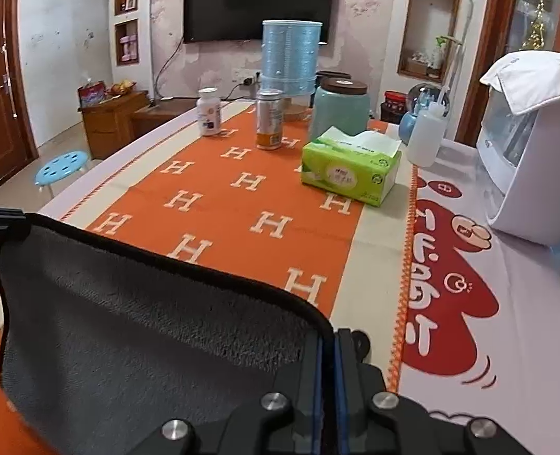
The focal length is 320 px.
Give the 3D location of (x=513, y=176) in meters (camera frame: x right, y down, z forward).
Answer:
(0.316, -0.079, 0.348)

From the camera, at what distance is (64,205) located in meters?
0.47

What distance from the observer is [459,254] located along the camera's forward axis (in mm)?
378

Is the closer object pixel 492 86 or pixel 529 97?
pixel 529 97

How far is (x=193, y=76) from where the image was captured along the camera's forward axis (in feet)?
7.38

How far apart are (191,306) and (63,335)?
127mm

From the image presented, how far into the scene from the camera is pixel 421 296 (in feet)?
1.05

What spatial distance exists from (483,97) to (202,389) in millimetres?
1492

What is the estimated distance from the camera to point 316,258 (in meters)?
0.37

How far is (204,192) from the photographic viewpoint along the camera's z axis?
0.48 metres

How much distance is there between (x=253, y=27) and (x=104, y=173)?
5.849 ft

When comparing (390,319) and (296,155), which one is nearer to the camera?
(390,319)

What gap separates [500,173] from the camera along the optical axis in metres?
0.38

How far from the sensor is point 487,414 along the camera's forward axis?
0.20 meters

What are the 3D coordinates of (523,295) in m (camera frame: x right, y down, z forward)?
(0.309, 0.083, 0.314)

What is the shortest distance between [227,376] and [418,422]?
0.332 feet

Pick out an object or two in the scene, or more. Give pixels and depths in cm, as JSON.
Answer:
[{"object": "towel", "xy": [143, 339], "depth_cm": 15.6}]

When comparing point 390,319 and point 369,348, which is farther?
point 390,319
